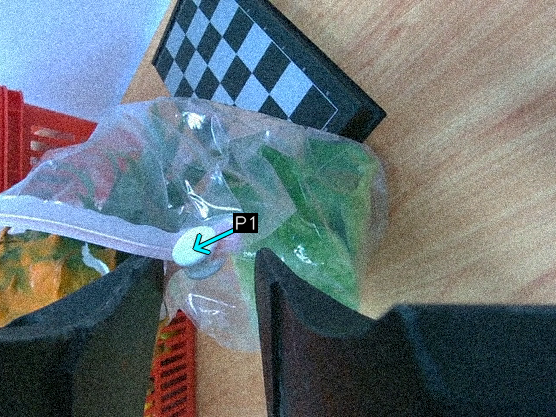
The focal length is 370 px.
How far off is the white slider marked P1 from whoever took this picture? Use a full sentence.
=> The z-distance from the camera to the white slider marked P1 is 0.129m.
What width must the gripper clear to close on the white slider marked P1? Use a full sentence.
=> The white slider marked P1 is roughly 0.017m across.
